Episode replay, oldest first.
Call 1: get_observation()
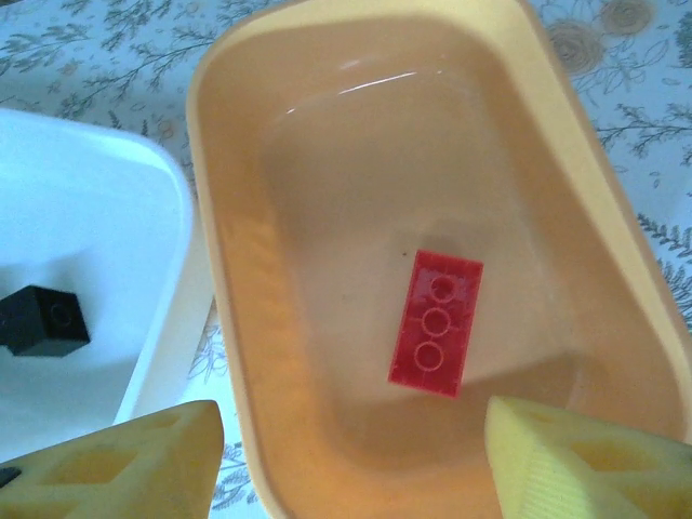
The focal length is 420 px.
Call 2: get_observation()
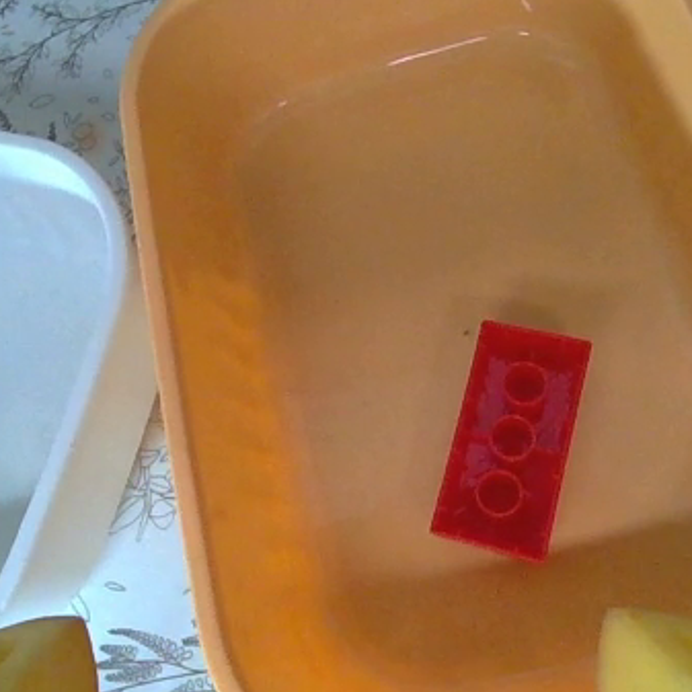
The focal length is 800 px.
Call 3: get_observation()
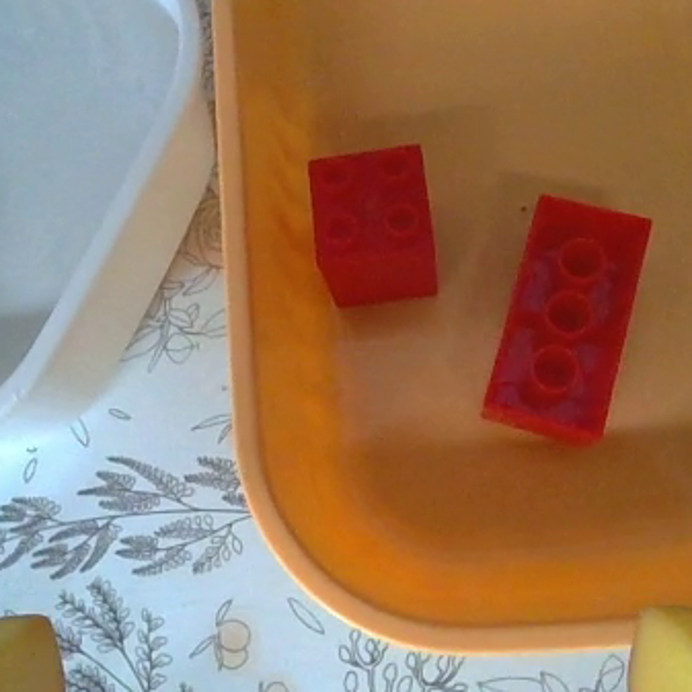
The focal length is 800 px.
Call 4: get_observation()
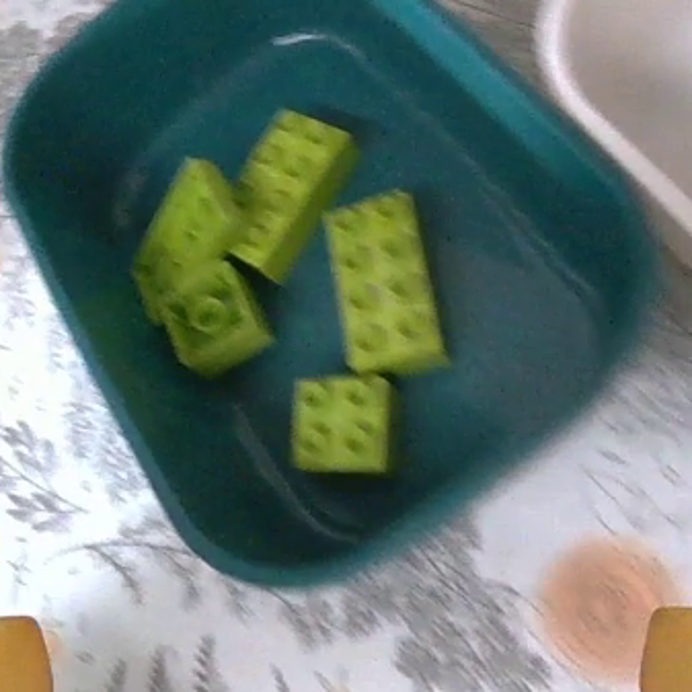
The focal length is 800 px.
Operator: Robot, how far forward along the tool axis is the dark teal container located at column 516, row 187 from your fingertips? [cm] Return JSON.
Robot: {"answer_cm": 21.7}
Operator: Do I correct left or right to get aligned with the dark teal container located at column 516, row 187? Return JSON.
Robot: {"answer": "right"}
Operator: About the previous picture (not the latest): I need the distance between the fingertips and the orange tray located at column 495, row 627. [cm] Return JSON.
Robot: {"answer_cm": 8.2}
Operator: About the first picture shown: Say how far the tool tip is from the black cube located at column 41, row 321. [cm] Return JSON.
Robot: {"answer_cm": 19.6}
